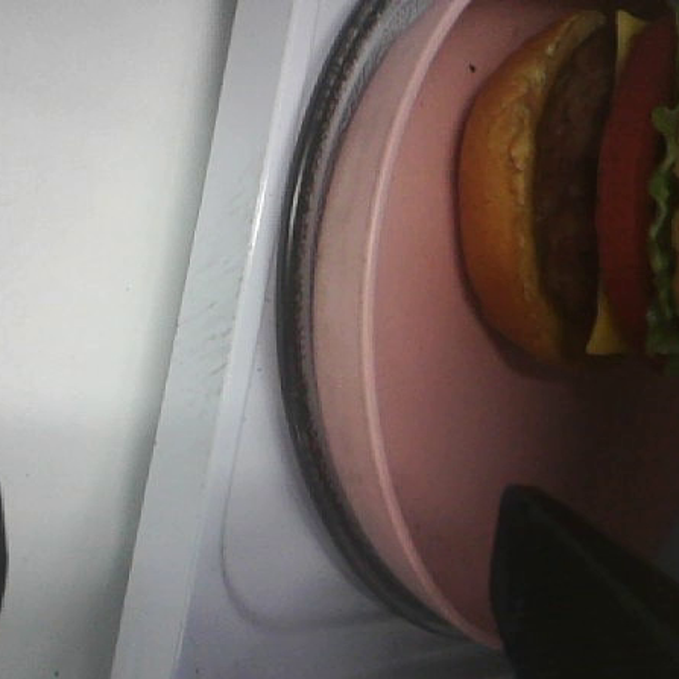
Prompt: Which side of centre, right or left, is the only one the burger located at (602,143) is absent from?
A. right B. left
Response: B.

Prompt: Should the camera pan right to bring the burger located at (602,143) to the centre of the shot?
A. no B. yes
Response: B.

